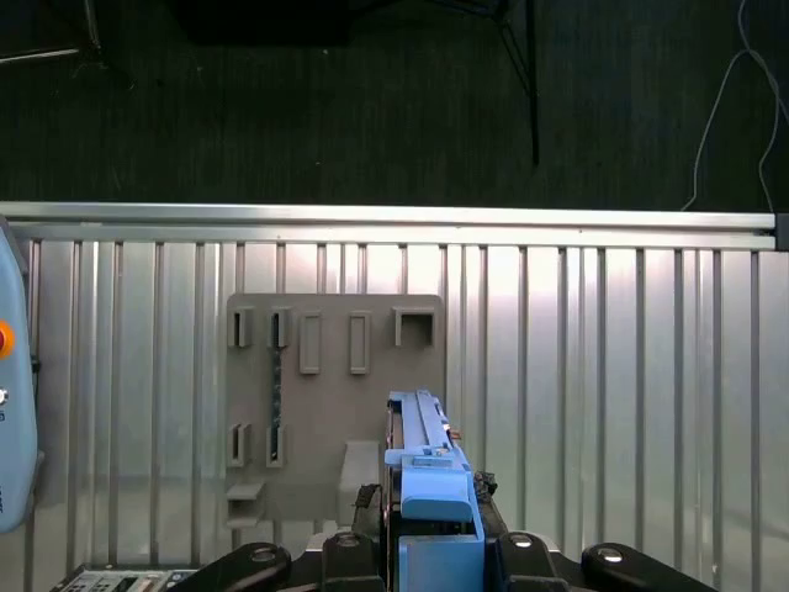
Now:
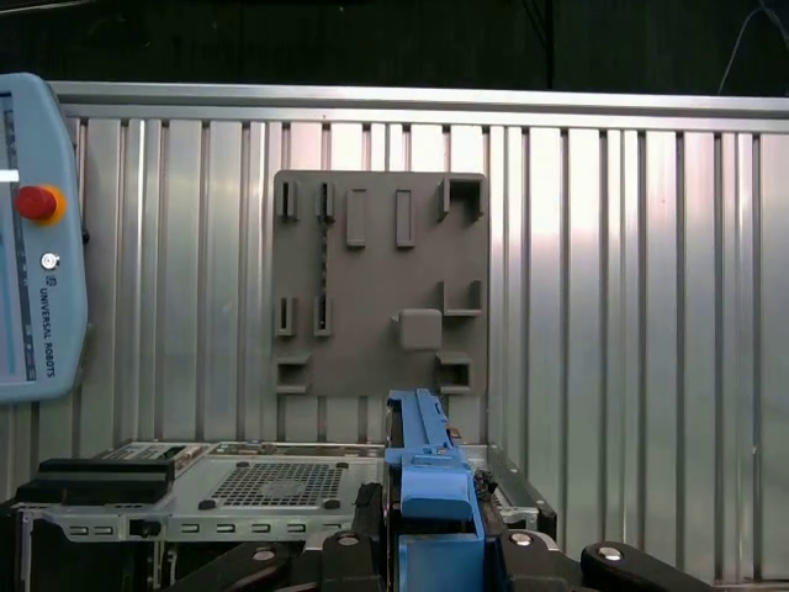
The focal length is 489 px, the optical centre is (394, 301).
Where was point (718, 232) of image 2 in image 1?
[678, 344]
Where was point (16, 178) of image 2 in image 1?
out of view
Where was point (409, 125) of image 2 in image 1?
[365, 244]
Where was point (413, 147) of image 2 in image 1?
[369, 267]
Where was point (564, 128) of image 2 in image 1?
[522, 246]
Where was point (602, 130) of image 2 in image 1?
[561, 247]
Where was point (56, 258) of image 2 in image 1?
[3, 392]
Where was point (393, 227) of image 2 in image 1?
[347, 353]
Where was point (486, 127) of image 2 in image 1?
[443, 246]
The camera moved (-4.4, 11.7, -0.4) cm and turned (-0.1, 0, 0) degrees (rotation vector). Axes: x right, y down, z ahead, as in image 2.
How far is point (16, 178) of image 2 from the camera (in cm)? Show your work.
In image 1: out of view, so can't triangulate
Depth ~ 42.9 cm
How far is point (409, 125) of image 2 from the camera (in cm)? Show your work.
In image 1: (365, 244)
Lens distortion: small
Corrected for the turn = (365, 244) rotated by (0.1, 0, 0) degrees = (365, 243)
Parallax in y = 243 - 125 = 118 px
Pixels from centre = 243 - 301 = -58 px
Depth = (focal length * move down - pixels from centre * move ahead) / parallax = (489 * 11.7 - (-58) * (-0.4)) / 118 = (5721.3 - 23.2) / 118 = 5698.1 / 118 = 48.3 cm
